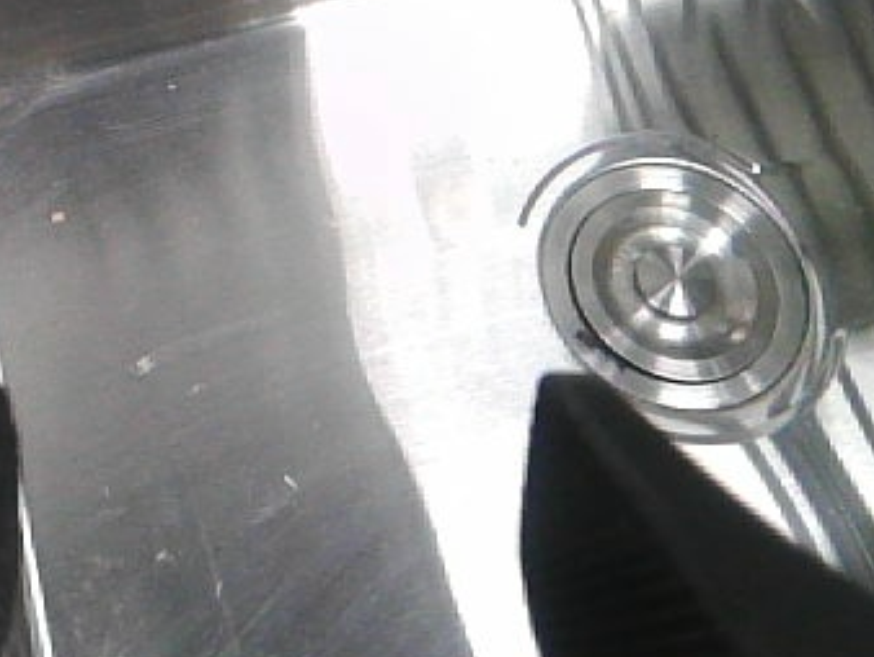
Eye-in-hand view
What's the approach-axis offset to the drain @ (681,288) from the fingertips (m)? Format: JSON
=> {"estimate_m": 0.362}
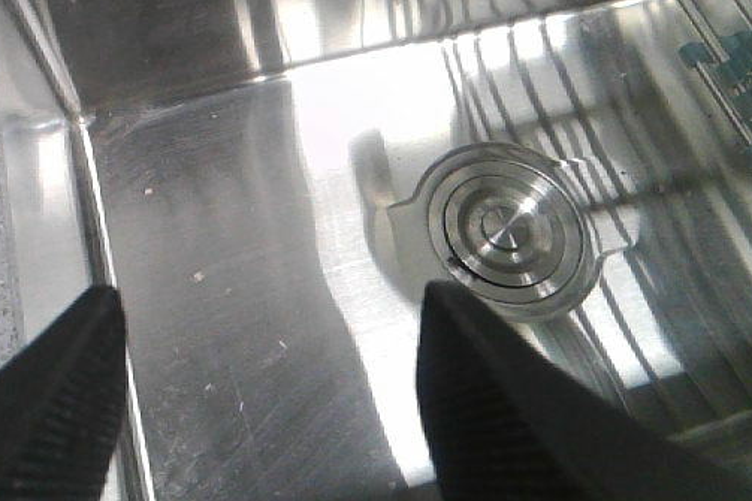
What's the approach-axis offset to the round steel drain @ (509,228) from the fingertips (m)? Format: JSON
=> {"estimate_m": 0.365}
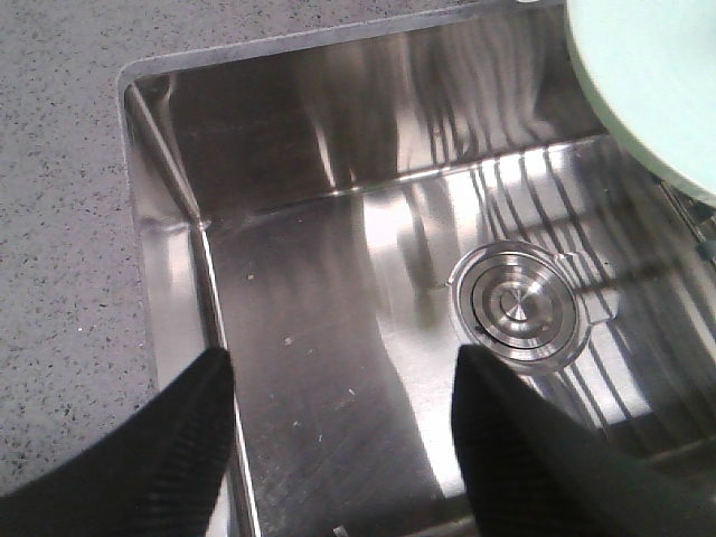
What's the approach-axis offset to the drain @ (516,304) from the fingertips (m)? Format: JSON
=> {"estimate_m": 0.363}
